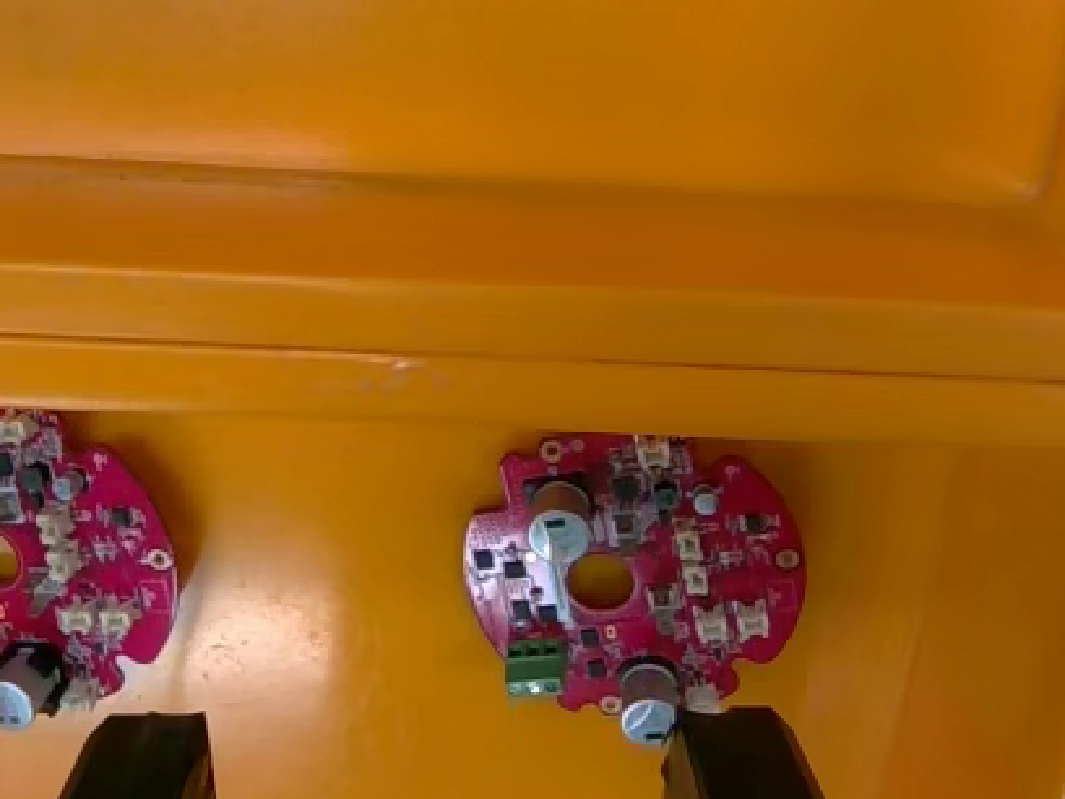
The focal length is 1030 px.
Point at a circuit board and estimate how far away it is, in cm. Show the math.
Location: (579, 566)
Edges: (467, 573), (805, 573)
Size in the image = 805 - 467 = 338 px
Real size ≈ 9.1 cm
Depth = focal length × real size / size in the image = 1030 × 9.1 / 338 = 27.7 cm
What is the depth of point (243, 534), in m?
0.282
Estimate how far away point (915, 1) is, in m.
0.241
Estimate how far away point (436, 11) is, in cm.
24.1
